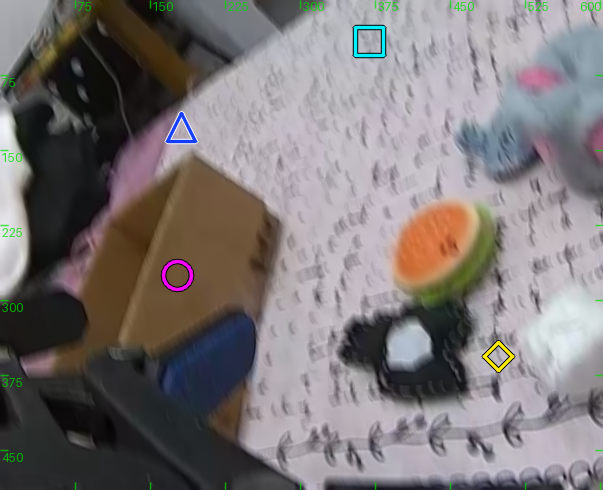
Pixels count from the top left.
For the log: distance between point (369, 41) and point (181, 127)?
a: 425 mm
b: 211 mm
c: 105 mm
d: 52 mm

a

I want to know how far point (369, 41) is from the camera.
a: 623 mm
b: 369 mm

a

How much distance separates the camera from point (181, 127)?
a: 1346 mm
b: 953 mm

b

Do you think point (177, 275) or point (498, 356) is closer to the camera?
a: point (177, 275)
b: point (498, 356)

b

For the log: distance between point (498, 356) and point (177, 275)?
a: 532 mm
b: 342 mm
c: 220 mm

c

